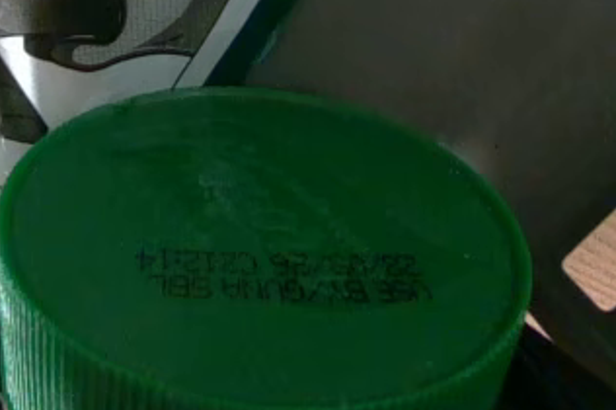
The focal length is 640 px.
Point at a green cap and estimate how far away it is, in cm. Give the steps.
Pixel: (262, 272)
Edge pixels: (0, 281), (529, 278)
Size in the image = sqrt((529 - 0)**2 + (281 - 278)**2) = 529 px
Real size ~ 5.8 cm
Depth = focal length * real size / size in the image = 640 * 5.8 / 529 = 7.0 cm
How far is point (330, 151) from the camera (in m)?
0.09
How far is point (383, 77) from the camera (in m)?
0.11
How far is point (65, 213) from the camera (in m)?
0.07
